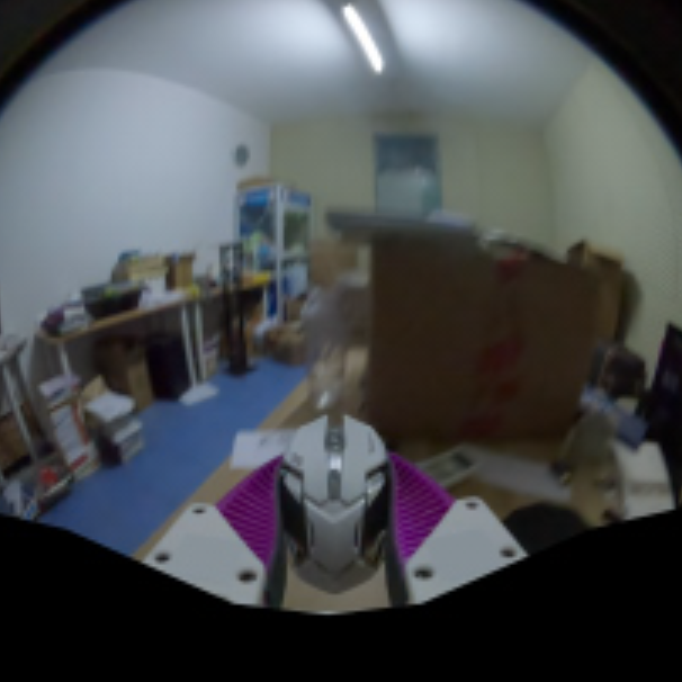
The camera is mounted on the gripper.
Question: please estimate depth for the point at (190,224)
Answer: ~2.58 metres

Question: How far from the point at (396,346) is the point at (187,207)?
Answer: ~2.96 metres

Question: i need the depth for the point at (187,207)
Answer: ~2.48 metres

